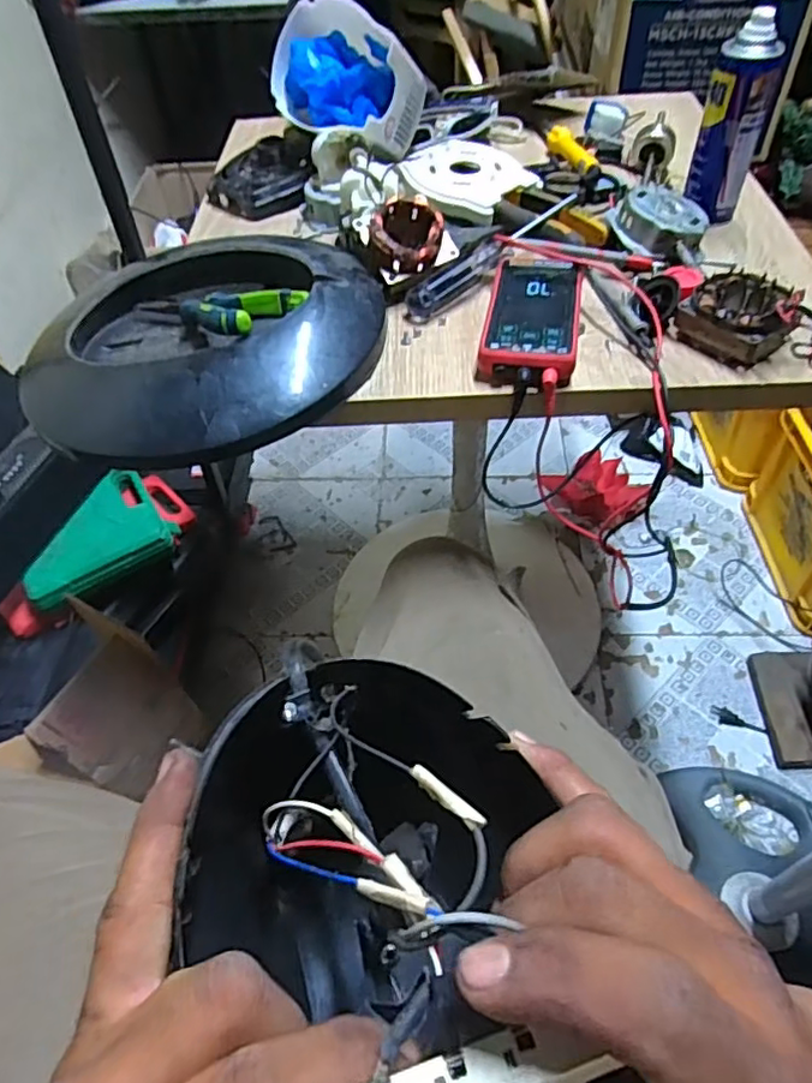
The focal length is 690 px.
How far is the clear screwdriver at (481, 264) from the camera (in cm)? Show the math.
Edges: (407, 318), (575, 192)
True size across the line of sight: about 19.0 cm
Apparent size = sqrt((575 - 407)^2 + (318 - 192)^2) = 210 px
Depth = focal length * true size / apparent size = 690 * 19.0 / 210 = 62.4 cm
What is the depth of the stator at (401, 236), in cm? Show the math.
Edges: (406, 198), (406, 275)
True size across the line of sight: about 6.7 cm
Apparent size = 275 - 198 = 77 px
Depth = focal length * true size / apparent size = 690 * 6.7 / 77 = 60.0 cm
